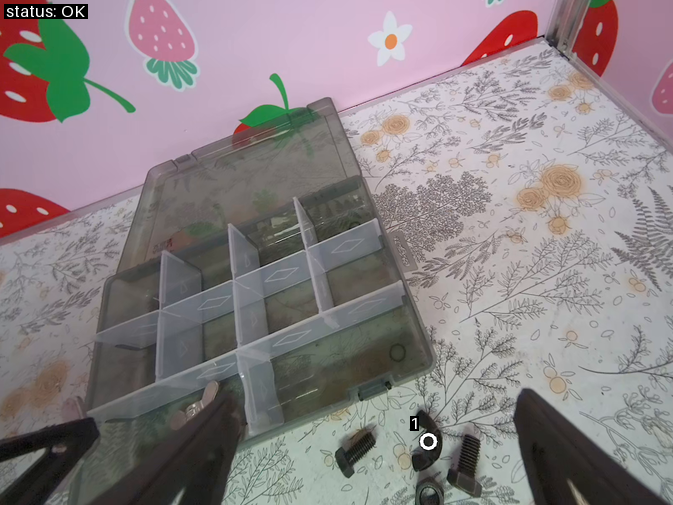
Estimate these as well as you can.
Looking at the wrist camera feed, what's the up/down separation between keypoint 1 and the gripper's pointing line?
down by 137 mm

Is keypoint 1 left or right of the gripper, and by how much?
right by 42 mm

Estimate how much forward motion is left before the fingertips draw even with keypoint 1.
approximately 70 mm

